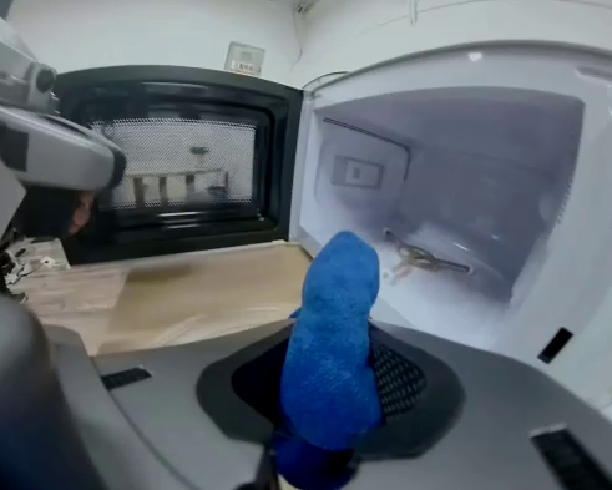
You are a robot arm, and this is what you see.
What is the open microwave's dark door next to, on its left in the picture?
A white and grey robot arm
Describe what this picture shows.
A gripper holds a fuzzy blue item in front of an open white microwave with an empty-looking interior, while part of a robot arm is visible on the left.
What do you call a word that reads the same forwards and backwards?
A palindrome
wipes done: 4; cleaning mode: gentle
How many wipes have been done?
4 wipes
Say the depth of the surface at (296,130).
240 mm
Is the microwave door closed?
No, it is open.
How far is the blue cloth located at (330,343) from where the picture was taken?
81 mm
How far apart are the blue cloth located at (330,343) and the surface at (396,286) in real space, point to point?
141 mm
